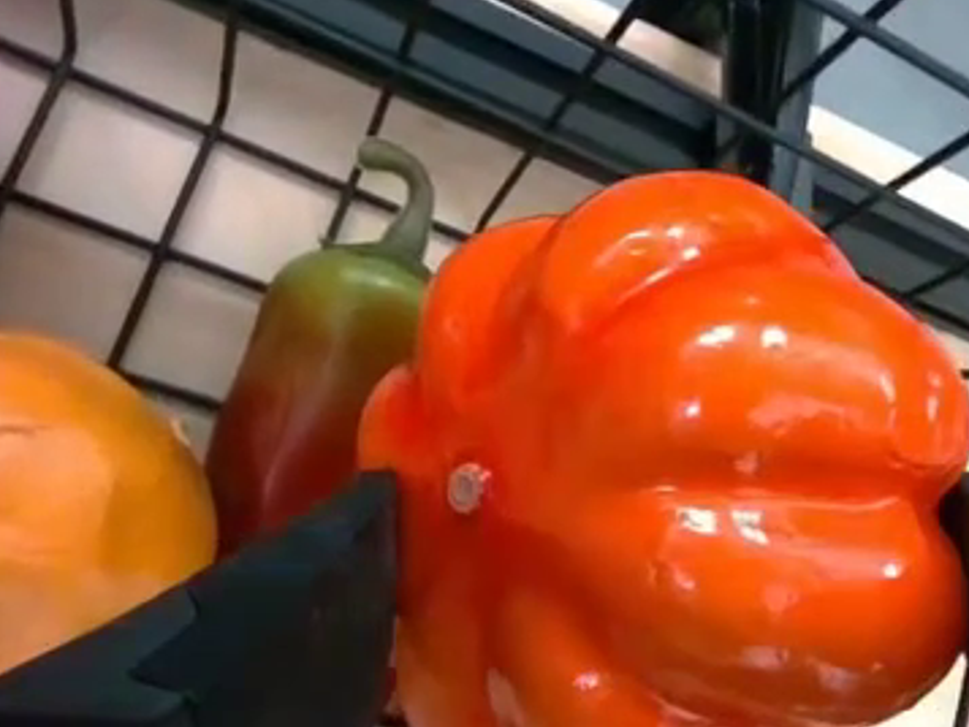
Input: Tell me the distance between the camera and the glossy orange ribbed pepper located at (682, 497). A rough figure will do.
Output: 87 mm
Input: In the end effector's frame, what is the left/right and up/down move toward the glossy orange ribbed pepper located at (682, 497)? A rough figure will do.
Output: left: 4 mm, up: 13 mm
